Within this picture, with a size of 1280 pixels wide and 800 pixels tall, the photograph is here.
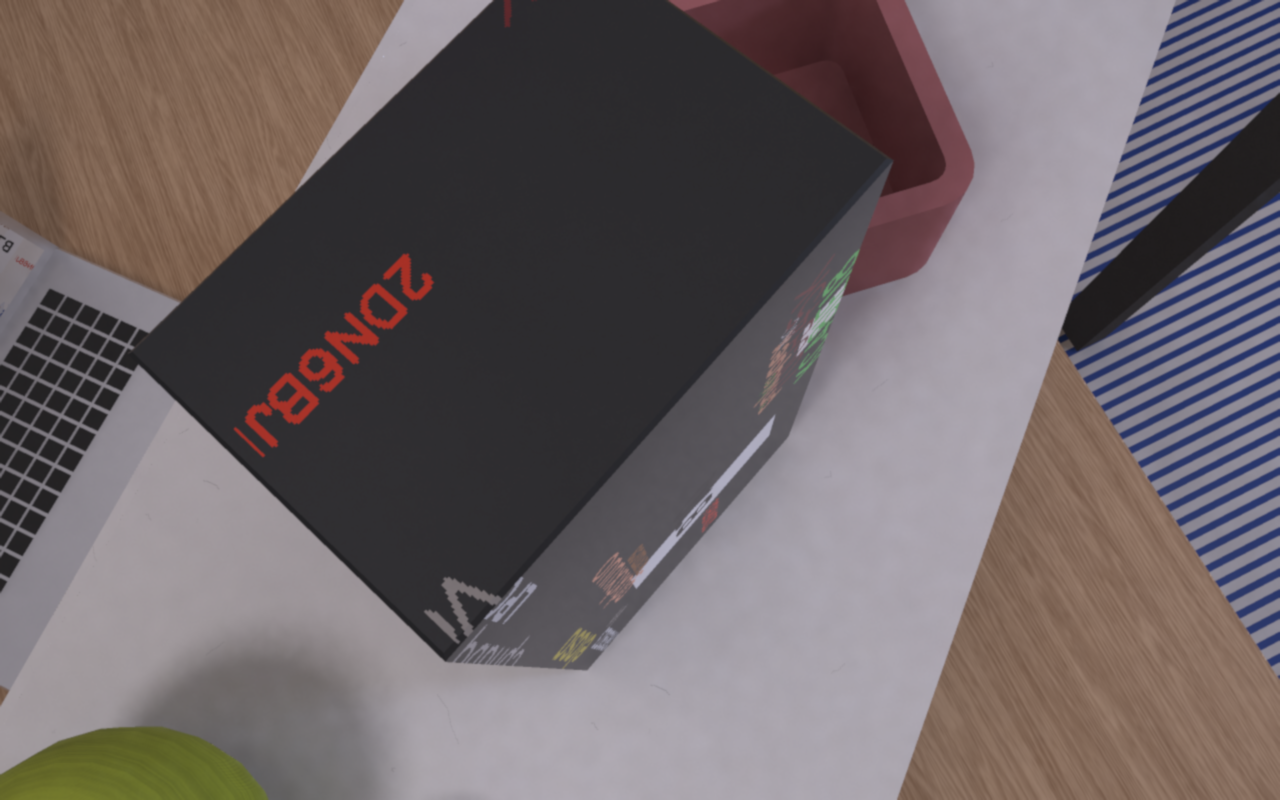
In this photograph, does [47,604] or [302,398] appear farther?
[47,604]

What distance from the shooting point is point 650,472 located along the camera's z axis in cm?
15.6

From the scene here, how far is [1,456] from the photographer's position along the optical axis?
822 mm

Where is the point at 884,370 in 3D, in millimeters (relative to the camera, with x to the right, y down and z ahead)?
(78, -9, 314)

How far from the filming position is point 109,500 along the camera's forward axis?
0.81m

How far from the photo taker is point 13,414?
0.83 m

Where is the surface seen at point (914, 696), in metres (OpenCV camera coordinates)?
(0.080, 0.086, 0.287)

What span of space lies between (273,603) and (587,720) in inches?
4.09

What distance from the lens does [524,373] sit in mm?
137

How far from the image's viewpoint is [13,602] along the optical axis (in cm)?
78.9

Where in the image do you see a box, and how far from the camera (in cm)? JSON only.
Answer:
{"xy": [533, 321], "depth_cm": 13.9}

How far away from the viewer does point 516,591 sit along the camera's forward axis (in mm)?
134

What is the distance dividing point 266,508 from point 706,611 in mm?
143

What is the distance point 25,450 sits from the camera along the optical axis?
2.703 ft

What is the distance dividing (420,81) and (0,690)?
838mm

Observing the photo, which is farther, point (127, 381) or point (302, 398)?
point (127, 381)

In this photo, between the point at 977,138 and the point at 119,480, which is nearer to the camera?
the point at 977,138

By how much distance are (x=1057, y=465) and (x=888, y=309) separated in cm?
53.5
